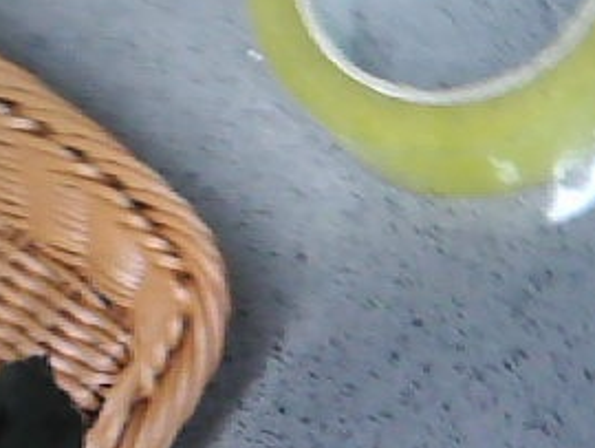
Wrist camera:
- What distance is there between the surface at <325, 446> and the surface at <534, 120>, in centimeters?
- I'd say 11.0 centimeters.
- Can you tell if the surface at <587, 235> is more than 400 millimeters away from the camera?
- No
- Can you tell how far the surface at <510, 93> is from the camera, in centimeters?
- That's 25.7 centimeters.
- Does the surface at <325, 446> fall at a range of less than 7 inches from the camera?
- No
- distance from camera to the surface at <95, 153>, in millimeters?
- That's 266 millimeters.
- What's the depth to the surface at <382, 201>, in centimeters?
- It's 31.2 centimeters away.
